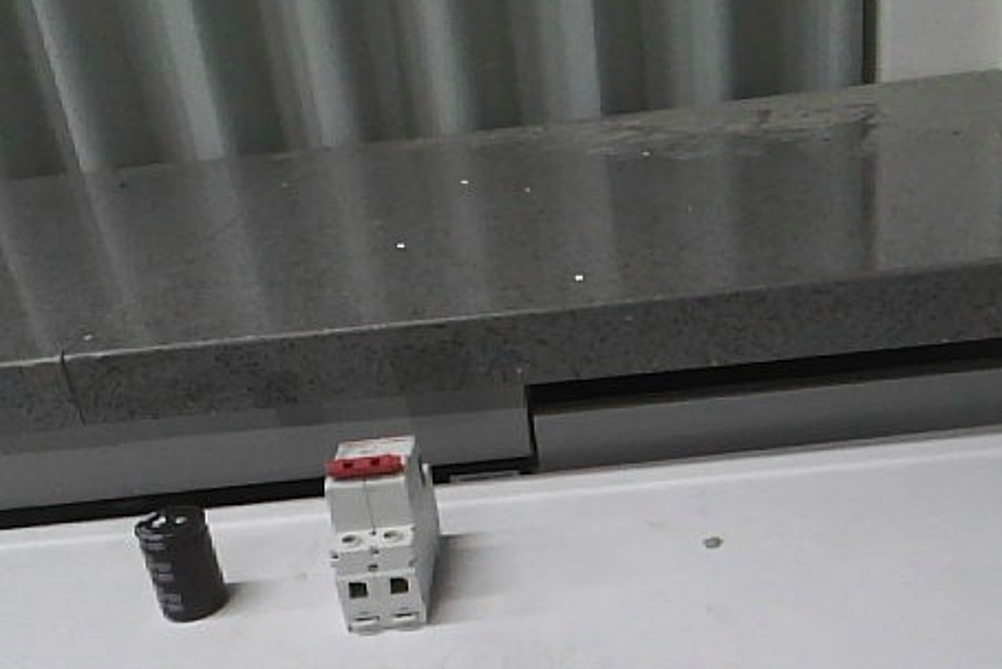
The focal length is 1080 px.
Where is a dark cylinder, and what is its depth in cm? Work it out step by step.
Location: (175, 539)
Edge pixels: (164, 508), (201, 617)
Apparent size = √((201 - 164)² + (617 - 508)²) = 115 px
Actual size ≈ 5.2 cm
Distance = focal length · actual size / apparent size = 1080 · 5.2 / 115 = 48.8 cm
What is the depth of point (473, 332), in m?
0.54
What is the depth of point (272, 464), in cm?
58.0
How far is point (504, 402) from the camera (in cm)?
57.1
